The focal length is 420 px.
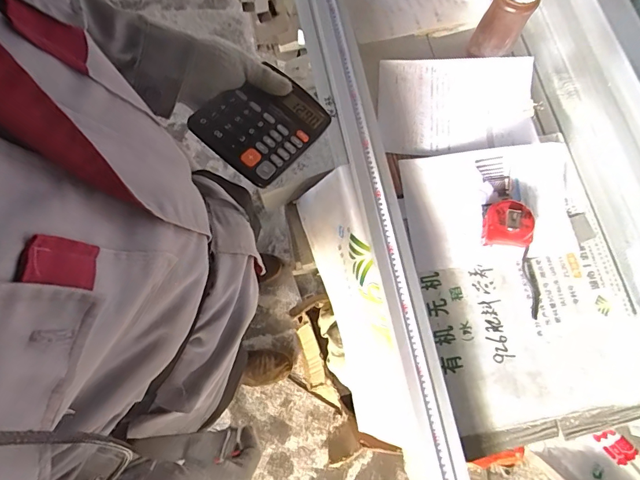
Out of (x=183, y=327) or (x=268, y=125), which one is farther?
(x=268, y=125)

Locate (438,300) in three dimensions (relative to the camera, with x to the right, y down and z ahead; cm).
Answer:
(20.5, 10.5, 72.9)

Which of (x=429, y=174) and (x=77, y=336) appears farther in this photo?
(x=429, y=174)

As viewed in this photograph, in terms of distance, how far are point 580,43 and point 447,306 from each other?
1.894 ft

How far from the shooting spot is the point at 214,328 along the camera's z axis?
0.414 m

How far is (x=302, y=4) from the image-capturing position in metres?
0.894

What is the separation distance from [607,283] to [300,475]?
929 millimetres

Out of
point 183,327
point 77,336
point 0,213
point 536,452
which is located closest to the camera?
point 0,213

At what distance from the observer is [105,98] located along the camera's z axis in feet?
0.852

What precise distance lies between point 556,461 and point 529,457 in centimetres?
7.6

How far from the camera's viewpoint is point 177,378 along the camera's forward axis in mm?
392

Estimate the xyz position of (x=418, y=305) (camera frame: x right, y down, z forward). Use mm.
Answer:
(158, 106, 679)

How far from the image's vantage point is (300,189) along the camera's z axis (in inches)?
35.96

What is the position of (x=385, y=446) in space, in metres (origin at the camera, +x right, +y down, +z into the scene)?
(0.144, 0.456, 0.930)

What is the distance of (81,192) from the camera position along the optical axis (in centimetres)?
22.7

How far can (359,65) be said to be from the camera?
2.591 feet

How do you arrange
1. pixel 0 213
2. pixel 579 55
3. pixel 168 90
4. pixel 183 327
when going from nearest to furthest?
pixel 0 213 < pixel 183 327 < pixel 168 90 < pixel 579 55

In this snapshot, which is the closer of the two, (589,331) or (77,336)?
(77,336)

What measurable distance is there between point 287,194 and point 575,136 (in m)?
0.595

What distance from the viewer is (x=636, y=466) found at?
1.158 meters

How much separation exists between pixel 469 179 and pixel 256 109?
0.441 m

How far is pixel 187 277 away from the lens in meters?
0.332

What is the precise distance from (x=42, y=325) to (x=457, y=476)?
2.026 feet
